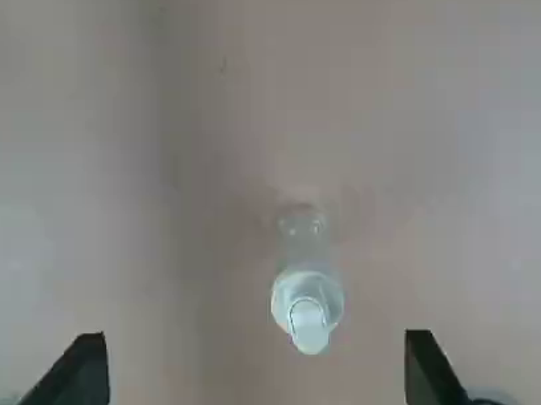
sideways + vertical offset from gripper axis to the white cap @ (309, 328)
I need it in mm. 23mm right / 106mm down.
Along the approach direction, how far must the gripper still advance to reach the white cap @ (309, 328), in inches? 9.0in.
